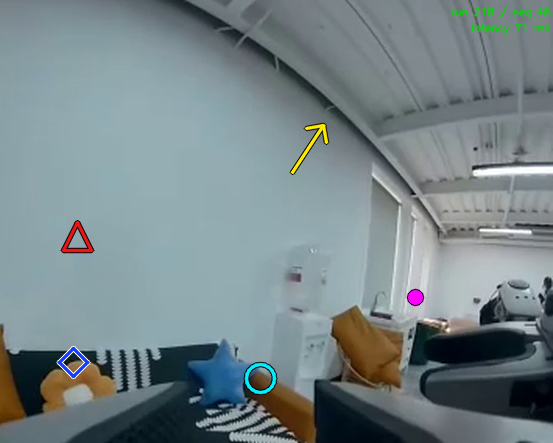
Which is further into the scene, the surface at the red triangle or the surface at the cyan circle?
Between the surface at the red triangle and the surface at the cyan circle, the greater distance from the camera belongs to the surface at the cyan circle.
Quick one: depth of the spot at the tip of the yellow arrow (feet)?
Relative to the camera, the spot at the tip of the yellow arrow sits at a depth of 7.5 ft.
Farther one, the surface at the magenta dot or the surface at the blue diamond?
Between the surface at the blue diamond and the surface at the magenta dot, the one that lies farther from the camera is the surface at the magenta dot.
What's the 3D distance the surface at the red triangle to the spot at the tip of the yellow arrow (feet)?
Measured in 3D, the distance from the surface at the red triangle to the spot at the tip of the yellow arrow is 7.2 ft.
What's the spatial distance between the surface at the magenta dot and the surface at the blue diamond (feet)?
Taking depth into account, the surface at the magenta dot and the surface at the blue diamond are 16.7 ft apart.
